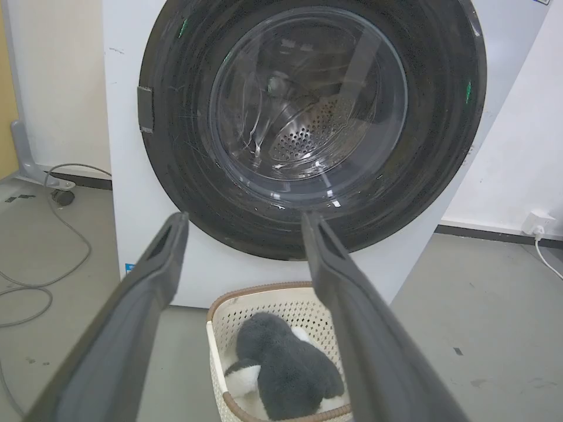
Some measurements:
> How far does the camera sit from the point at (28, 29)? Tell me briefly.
The camera is 74.5 centimeters from the point at (28, 29).
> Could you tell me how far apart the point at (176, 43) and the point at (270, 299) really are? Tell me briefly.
My estimate is 48.8 centimeters.
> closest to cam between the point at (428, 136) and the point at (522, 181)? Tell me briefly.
The point at (428, 136), I think.
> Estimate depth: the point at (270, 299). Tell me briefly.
Its depth is about 60.3 centimeters.
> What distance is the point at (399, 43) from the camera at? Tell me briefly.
It's roughly 39.4 centimeters from the lens.
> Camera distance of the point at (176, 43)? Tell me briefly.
Depth: 35.0 centimeters.
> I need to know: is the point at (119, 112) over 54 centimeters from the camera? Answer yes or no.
no
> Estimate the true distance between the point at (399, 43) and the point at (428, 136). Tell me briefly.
About 14.2 centimeters.
